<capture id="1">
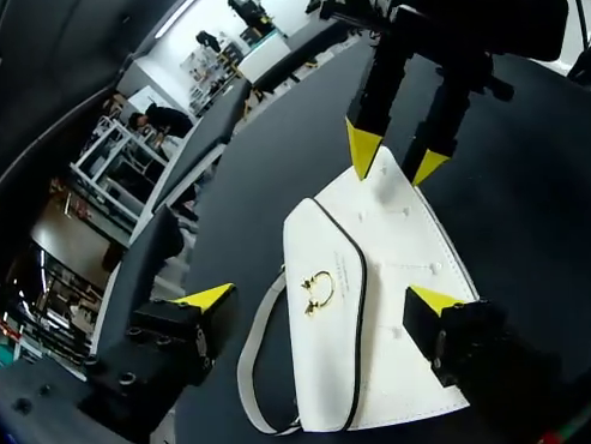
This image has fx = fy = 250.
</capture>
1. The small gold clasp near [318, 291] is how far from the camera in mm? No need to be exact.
176 millimeters
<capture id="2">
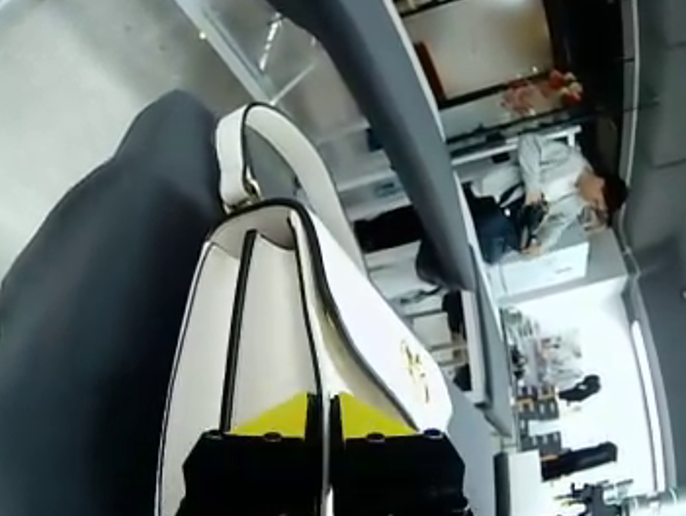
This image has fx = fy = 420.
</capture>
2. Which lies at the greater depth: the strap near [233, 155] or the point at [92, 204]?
the strap near [233, 155]
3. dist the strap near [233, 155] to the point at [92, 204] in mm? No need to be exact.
73 millimeters
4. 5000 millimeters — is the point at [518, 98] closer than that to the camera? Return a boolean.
true
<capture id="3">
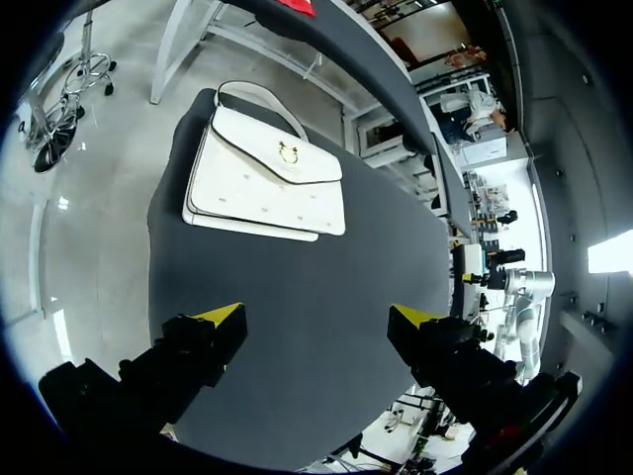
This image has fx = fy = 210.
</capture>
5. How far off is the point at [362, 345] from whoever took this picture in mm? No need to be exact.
382 millimeters
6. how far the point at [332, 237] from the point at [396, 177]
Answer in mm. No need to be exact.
2279 millimeters
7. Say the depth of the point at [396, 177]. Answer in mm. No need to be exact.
2318 millimeters
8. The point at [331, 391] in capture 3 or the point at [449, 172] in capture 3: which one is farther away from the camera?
the point at [449, 172] in capture 3
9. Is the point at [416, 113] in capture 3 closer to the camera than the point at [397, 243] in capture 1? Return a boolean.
false
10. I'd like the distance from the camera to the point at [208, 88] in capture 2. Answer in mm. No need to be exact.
1494 millimeters
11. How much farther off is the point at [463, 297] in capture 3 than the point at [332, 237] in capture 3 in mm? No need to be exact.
1062 millimeters
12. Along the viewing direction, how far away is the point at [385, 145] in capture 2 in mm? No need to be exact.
868 millimeters
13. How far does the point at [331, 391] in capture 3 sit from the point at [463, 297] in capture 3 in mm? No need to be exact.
1678 millimeters
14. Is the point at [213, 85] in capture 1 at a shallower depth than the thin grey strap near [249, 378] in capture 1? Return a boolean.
false
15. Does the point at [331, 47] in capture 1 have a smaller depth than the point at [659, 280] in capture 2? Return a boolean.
true
